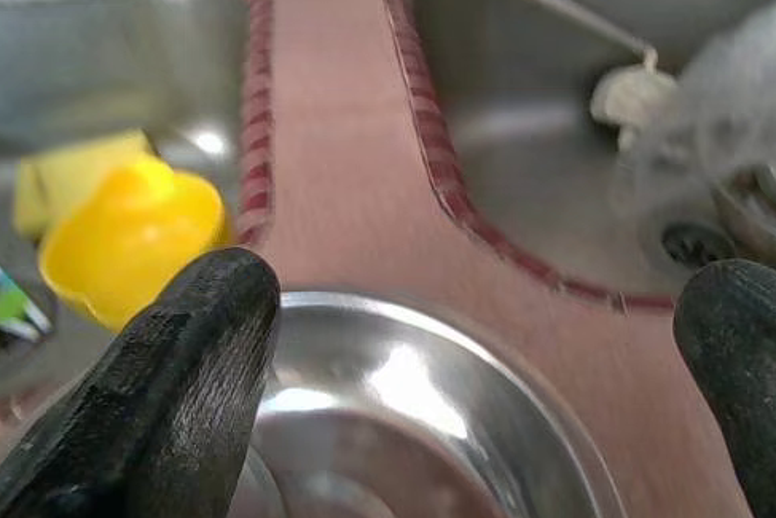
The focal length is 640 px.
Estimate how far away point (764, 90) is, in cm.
42.3
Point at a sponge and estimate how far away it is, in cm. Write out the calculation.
Location: (54, 180)
Edge pixels: (12, 212), (114, 135)
Span in the image = sqrt((114 - 12)**2 + (212 - 135)**2) = 128 px
True span ~ 8.6 cm
Depth = focal length * true span / span in the image = 640 * 8.6 / 128 = 43.0 cm
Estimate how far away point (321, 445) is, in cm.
16.8
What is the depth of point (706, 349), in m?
0.091
